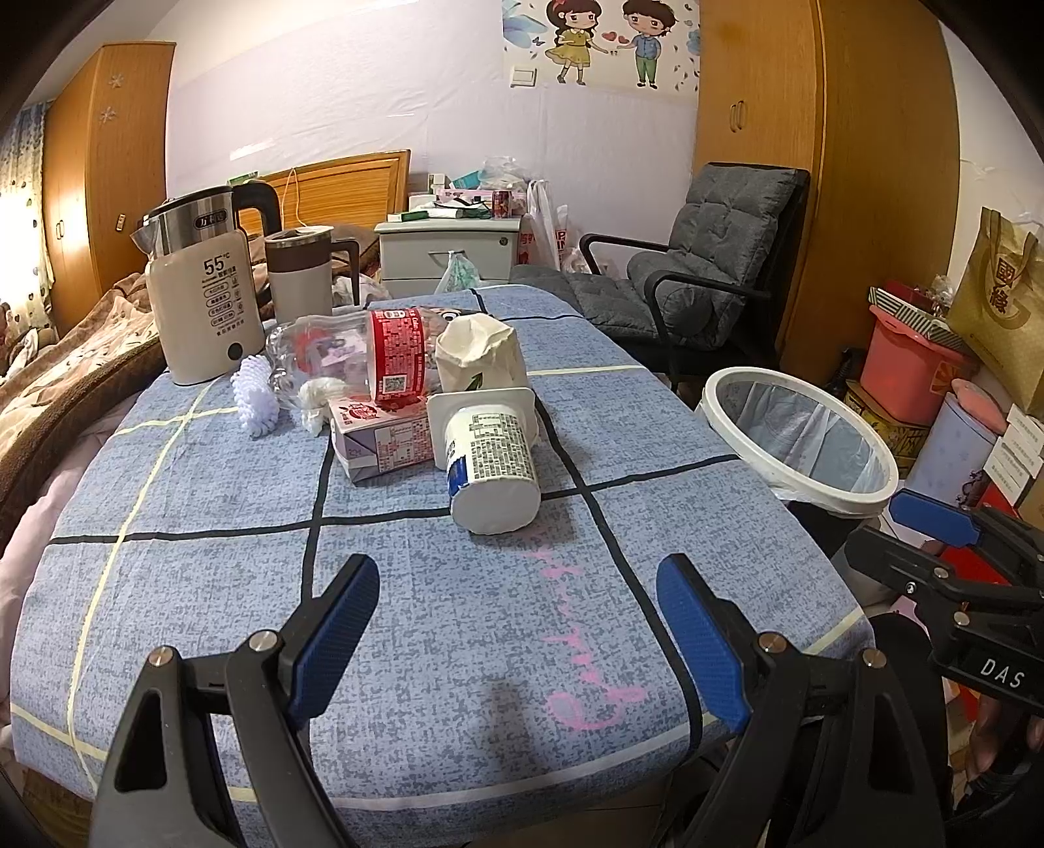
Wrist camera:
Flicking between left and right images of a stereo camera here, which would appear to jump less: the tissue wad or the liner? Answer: the liner
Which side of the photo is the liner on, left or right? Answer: right
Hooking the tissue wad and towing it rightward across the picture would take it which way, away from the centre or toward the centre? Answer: toward the centre
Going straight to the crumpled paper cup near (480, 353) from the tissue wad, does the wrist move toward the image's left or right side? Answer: right
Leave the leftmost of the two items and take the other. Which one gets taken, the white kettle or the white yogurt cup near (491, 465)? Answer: the white yogurt cup
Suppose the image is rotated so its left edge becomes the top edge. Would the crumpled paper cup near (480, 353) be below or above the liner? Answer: above
